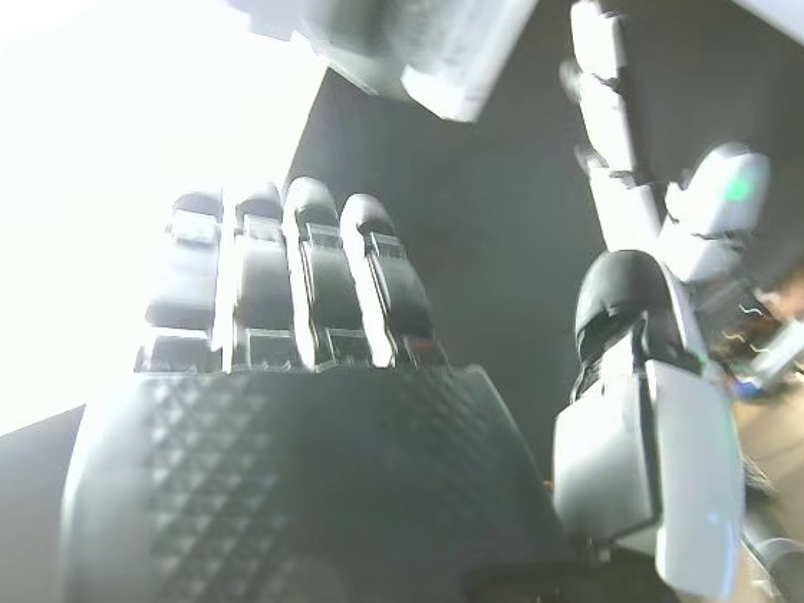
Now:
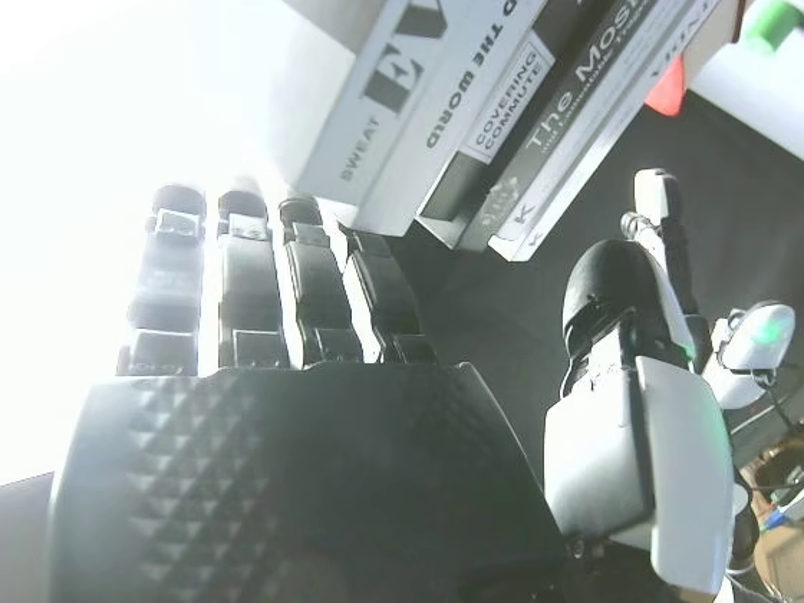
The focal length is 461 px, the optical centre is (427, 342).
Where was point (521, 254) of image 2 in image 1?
[465, 112]
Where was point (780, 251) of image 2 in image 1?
[747, 128]
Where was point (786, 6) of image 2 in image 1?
out of view
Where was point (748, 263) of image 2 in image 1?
[716, 143]
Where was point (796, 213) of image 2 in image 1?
[763, 84]
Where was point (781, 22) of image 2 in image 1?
out of view
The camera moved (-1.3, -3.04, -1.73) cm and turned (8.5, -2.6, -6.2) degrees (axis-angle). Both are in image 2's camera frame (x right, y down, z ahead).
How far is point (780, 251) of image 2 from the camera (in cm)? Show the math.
In image 1: (747, 128)
Lens distortion: too large to triangulate
Depth ~ 78.2 cm
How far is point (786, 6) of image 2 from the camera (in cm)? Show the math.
In image 1: out of view, so can't triangulate
Depth ~ 31.5 cm
